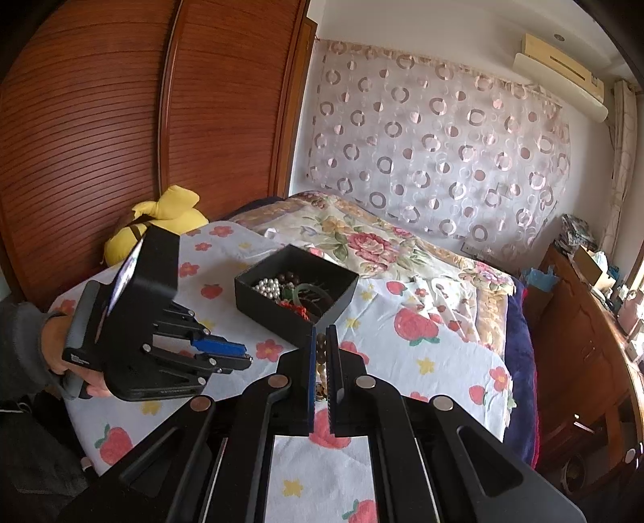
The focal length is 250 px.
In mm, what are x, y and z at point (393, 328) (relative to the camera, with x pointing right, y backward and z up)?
(109, -358, -86)

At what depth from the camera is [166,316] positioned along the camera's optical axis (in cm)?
20.6

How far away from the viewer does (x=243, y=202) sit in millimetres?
1254

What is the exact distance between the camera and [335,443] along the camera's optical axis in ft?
0.677

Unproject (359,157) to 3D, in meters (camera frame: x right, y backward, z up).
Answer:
(0.330, -1.974, 0.987)

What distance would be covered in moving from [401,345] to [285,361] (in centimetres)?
27.9

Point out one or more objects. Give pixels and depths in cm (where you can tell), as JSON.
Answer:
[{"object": "necklace", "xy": [321, 362]}, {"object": "box", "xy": [296, 294], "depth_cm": 33.6}, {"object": "yellow plush toy", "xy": [161, 217], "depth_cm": 67.0}, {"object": "wooden wardrobe", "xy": [141, 121], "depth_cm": 58.4}]

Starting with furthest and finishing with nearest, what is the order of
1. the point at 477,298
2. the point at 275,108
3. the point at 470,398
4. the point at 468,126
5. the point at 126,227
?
the point at 468,126, the point at 275,108, the point at 477,298, the point at 126,227, the point at 470,398

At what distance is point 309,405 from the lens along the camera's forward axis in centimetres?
7.2

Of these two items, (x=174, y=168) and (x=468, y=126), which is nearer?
(x=174, y=168)

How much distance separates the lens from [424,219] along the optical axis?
193.9 centimetres

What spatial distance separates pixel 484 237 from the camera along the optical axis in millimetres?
1704

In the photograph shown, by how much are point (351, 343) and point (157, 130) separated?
96.4 centimetres

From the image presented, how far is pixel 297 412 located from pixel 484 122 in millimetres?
2107

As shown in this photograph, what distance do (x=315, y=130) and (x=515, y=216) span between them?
1.896m

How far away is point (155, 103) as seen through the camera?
0.589 m

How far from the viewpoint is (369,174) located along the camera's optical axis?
78.87 inches

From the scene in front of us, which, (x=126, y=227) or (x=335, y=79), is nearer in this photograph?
(x=126, y=227)
